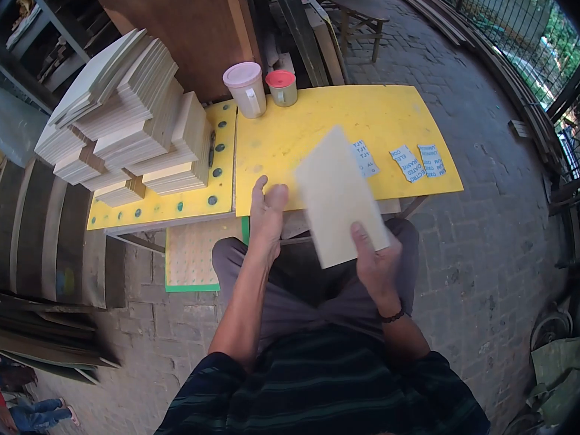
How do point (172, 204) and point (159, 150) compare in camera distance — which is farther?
point (172, 204)

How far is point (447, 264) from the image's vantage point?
3.106 ft

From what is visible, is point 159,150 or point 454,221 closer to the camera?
point 159,150

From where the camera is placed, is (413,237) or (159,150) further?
(413,237)

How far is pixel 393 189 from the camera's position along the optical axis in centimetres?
50.4

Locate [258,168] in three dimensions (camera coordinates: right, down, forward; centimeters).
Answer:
(-7.8, -12.2, 55.9)

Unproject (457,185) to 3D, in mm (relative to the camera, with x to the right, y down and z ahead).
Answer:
(455, -84, 493)

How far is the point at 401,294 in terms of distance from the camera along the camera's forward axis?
0.515 meters

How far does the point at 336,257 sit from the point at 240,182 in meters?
0.309

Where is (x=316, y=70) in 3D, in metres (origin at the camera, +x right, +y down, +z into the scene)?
(0.083, -0.427, 0.564)

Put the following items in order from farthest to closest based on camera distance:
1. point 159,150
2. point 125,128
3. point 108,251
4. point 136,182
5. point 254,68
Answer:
point 108,251
point 136,182
point 254,68
point 159,150
point 125,128

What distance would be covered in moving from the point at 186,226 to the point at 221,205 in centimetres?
47.3

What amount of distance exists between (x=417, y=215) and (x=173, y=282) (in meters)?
1.193

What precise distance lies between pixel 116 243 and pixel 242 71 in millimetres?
1108

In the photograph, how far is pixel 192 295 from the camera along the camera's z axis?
1031 millimetres

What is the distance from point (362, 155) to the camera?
0.535 metres

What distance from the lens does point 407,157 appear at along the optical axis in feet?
1.716

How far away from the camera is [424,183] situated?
50.0 cm

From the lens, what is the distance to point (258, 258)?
35.8 centimetres

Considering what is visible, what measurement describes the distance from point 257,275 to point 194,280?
61.1cm

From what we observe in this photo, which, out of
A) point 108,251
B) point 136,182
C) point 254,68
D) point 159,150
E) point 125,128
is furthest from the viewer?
point 108,251

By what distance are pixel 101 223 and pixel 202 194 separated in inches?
16.23

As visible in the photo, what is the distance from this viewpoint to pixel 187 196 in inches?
22.14
